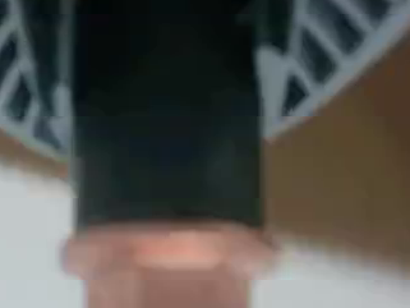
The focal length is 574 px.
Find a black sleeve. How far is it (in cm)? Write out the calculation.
Location: (168, 99)
Edge pixels: (73, 79), (257, 79)
Size in the image = 257 - 73 = 184 px
Real size ~ 4.0 cm
Distance = focal length * real size / size in the image = 574 * 4.0 / 184 = 12.5 cm
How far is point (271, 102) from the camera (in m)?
0.135
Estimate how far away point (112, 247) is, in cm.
11.4
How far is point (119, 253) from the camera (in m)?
0.114
